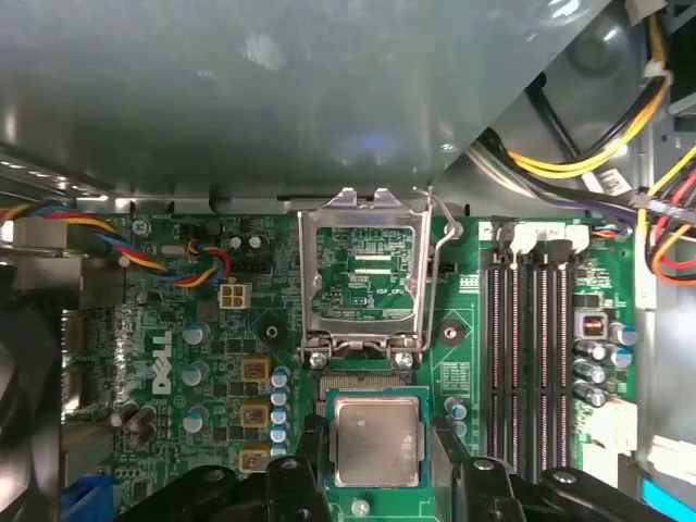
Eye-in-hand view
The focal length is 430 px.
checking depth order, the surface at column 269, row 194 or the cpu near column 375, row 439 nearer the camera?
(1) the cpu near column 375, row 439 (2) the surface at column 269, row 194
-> (1) the cpu near column 375, row 439
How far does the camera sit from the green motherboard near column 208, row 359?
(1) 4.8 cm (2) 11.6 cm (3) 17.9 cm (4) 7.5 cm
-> (3) 17.9 cm
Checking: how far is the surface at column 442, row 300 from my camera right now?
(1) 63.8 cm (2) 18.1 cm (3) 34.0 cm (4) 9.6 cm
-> (2) 18.1 cm
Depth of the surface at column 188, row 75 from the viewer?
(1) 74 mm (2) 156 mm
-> (1) 74 mm
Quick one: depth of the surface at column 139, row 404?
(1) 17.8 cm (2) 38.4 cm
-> (1) 17.8 cm
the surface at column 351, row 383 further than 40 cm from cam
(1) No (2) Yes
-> (1) No
